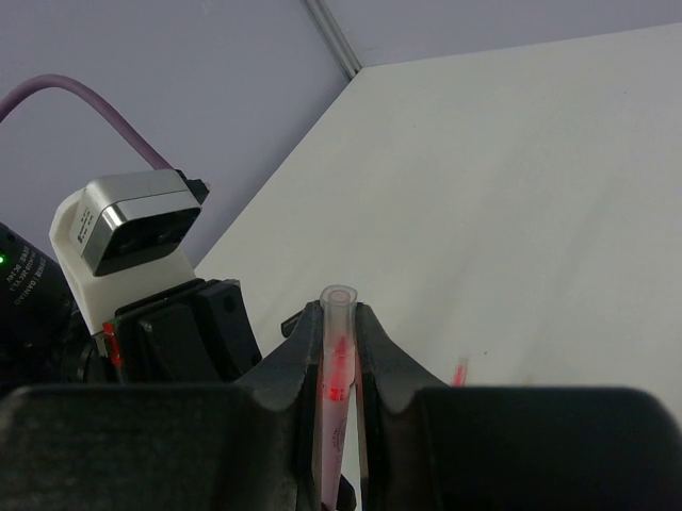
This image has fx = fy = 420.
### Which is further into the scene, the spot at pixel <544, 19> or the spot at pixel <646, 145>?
The spot at pixel <544, 19> is more distant.

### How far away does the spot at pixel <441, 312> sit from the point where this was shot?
That's 43.8 cm.

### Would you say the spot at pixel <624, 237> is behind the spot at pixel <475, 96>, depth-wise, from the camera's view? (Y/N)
N.

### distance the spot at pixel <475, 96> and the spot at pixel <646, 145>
They're about 27.0 cm apart.

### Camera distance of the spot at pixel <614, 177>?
About 43.0 cm from the camera.

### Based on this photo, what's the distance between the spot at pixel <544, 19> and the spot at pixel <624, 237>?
They're about 40.3 cm apart.

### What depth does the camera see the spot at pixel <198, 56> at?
71.3 cm or so.

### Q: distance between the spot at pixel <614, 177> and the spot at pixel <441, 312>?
That's roughly 22.8 cm.

